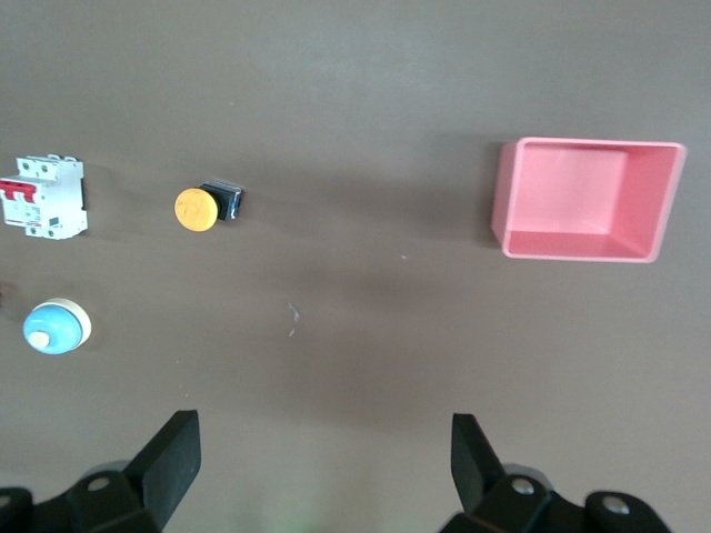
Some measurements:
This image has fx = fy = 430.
Can you tell if your hand is to the right of the yellow button? yes
Would the gripper's fingertips be short of the yellow button after a 10 cm push forward? yes
Please determine whether the pink-red box at (576, 199) is within 20 cm of the gripper's fingertips in straight-line distance. no
